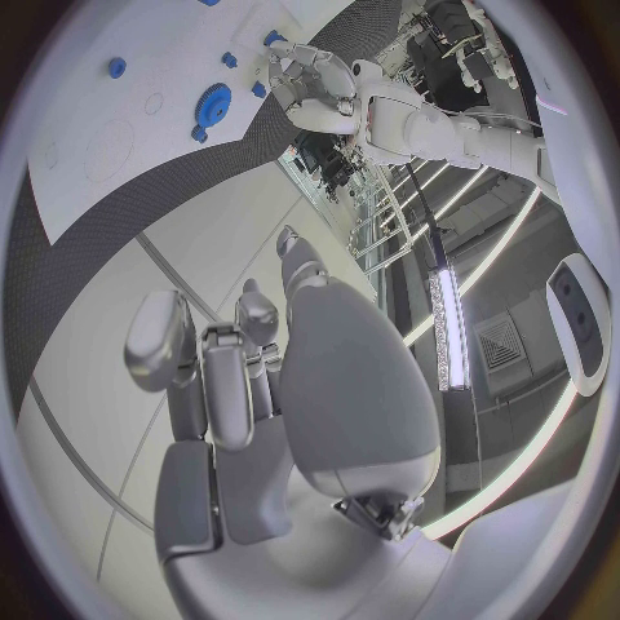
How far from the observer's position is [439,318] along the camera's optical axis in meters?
0.512

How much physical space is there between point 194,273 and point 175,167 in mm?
744

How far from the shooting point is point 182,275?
32.07 inches

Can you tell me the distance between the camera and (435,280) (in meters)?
0.549

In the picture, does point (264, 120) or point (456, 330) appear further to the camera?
point (456, 330)

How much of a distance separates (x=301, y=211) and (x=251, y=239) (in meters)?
0.452

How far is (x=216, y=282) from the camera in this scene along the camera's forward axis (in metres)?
0.929

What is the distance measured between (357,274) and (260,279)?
878 mm

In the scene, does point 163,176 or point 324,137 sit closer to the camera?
point 163,176

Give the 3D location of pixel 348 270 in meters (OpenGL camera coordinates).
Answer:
(0.382, 0.265, -1.459)

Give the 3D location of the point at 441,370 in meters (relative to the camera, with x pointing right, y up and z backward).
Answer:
(0.451, -0.161, -0.455)

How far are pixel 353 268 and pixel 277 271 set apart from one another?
71.5cm

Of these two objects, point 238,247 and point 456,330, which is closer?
point 456,330

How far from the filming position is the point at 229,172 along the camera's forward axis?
1.339ft

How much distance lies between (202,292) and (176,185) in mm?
711

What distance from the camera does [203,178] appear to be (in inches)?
12.81

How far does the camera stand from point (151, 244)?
71.0 centimetres

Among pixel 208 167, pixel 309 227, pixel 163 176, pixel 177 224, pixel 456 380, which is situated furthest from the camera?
pixel 309 227

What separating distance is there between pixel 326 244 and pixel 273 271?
0.489 meters

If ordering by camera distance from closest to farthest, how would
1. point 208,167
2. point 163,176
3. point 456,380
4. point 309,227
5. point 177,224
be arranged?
point 163,176
point 208,167
point 456,380
point 177,224
point 309,227

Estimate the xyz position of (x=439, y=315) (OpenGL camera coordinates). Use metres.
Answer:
(0.488, -0.020, -0.514)

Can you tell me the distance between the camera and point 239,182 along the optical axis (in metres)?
0.988

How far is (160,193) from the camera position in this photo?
228 millimetres
